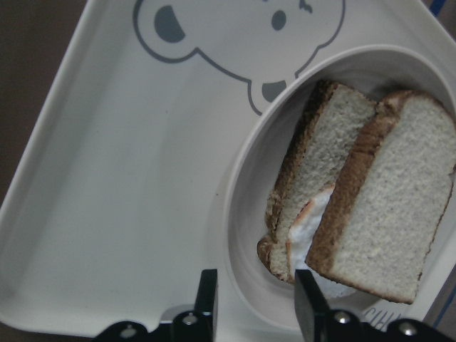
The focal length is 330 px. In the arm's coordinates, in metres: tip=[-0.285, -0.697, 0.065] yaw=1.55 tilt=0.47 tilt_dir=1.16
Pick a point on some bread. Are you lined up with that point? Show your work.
Bread: pixel (374, 235)
Going straight down, the gripper lands at: (211, 240)
Gap right in the image ≈ 0.094 m
Gap up in the image ≈ 0.000 m
Image right, in the arm's axes = (cos(yaw), sin(yaw)) = (cos(1.55), sin(1.55)) = (0.021, 1.000)
Image up, in the arm's axes = (-sin(yaw), cos(yaw)) = (-1.000, 0.021)
Move = gap right · image right + gap up · image up = 0.094 · (0.021, 1.000) + 0.000 · (-1.000, 0.021) = (0.002, 0.094) m
New position = tip + move = (-0.285, -0.697) + (0.002, 0.094) = (-0.283, -0.603) m
Length of the move = √(0.002² + 0.094²) = 0.094 m
Lined up (within 0.02 m)? 0.094 ≥ 0.02, so no
